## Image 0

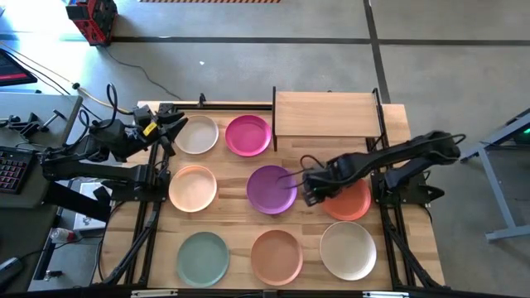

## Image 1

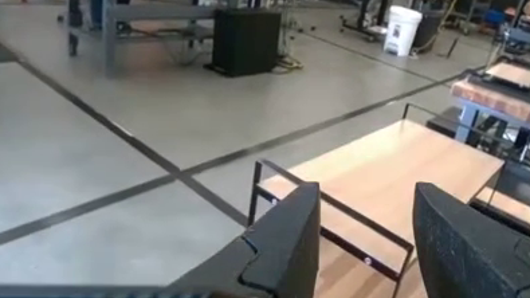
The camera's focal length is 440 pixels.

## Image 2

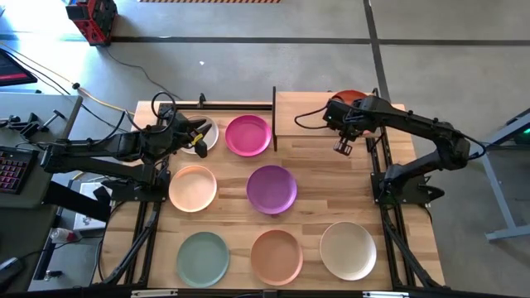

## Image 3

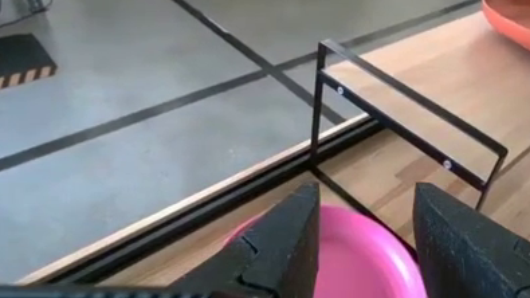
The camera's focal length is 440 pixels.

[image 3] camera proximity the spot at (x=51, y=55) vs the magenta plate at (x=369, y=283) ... the magenta plate at (x=369, y=283)
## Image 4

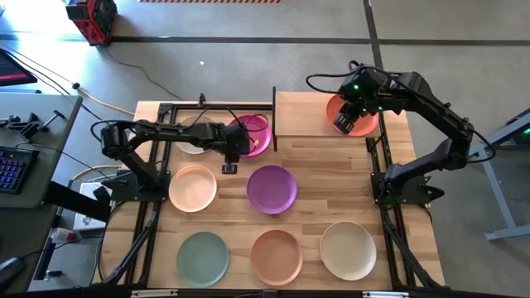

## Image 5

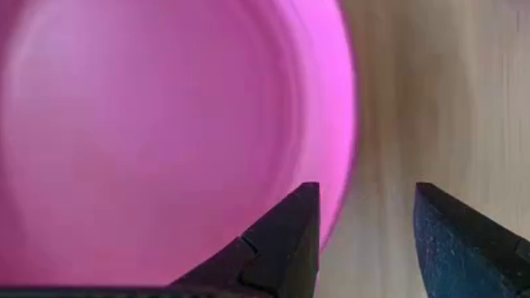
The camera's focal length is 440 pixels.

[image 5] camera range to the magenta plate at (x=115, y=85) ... 0.2 meters
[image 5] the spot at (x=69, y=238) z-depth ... 0.2 meters
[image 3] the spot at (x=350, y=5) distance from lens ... 3.2 meters
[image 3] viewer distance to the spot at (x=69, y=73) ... 2.3 meters
